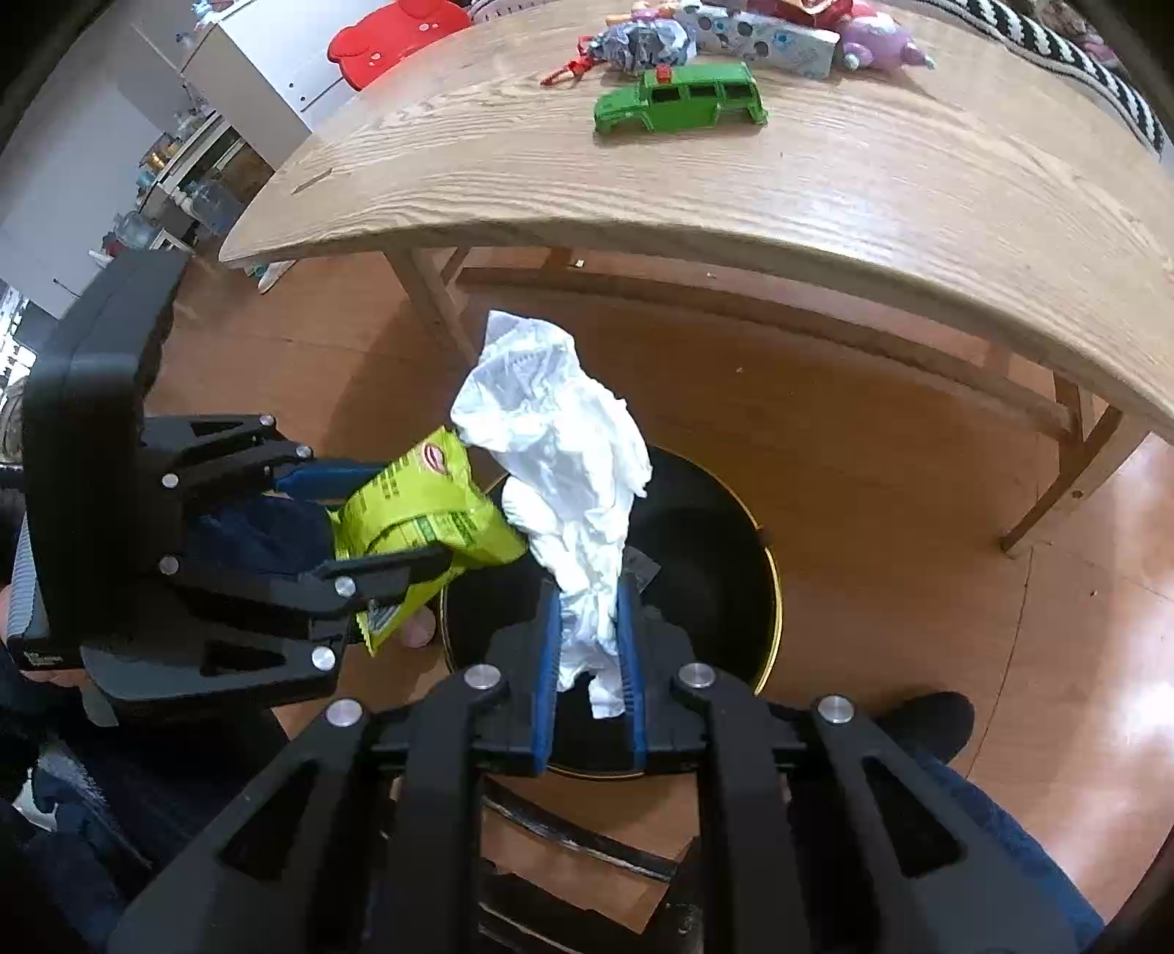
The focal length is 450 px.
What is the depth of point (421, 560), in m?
0.158
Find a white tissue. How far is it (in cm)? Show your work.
Position in the image: (569, 442)
Edge pixels: (518, 528), (650, 475)
Size in the image = √((650 − 518)² + (528 − 475)²) = 142 px
Physical size ≈ 3.9 cm
Depth = focal length × physical size ÷ size in the image = 450 × 3.9 ÷ 142 = 12.4 cm
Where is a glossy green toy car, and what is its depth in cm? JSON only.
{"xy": [670, 97], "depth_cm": 14.1}
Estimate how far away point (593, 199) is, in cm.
15.1
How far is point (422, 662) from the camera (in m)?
0.589
